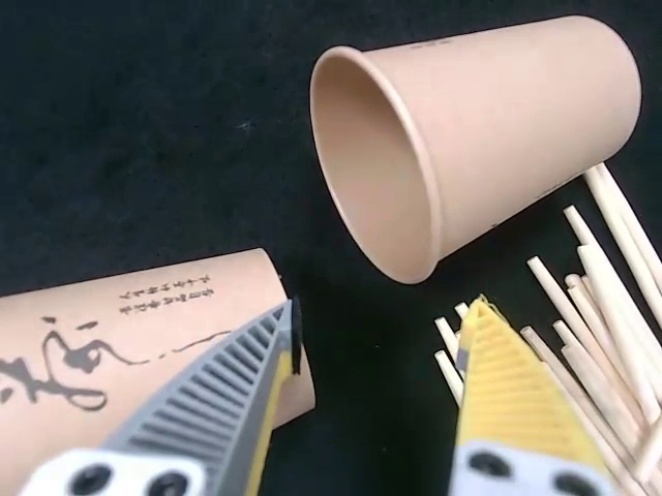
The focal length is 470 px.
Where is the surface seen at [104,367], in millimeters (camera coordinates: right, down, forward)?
(-48, 28, 106)

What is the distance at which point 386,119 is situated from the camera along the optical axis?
16.0cm

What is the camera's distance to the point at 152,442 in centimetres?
7.9

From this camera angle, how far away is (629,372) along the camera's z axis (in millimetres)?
179

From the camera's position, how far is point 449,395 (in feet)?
0.589

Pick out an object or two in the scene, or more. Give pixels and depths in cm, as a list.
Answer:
- printed cup (136, 331): 11.2 cm

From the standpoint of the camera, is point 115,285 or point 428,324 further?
point 428,324

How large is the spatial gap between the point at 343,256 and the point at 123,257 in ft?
0.270

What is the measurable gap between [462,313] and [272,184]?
0.291ft

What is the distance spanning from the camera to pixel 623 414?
176 millimetres

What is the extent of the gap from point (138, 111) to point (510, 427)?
165 mm

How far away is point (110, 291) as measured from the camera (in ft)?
0.389

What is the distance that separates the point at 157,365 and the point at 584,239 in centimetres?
16.4

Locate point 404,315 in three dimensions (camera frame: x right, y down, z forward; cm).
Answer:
(3.3, 2.9, 18.2)

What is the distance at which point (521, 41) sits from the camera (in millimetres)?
131

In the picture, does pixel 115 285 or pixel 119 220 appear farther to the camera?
pixel 119 220

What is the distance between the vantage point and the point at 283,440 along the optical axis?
0.564ft
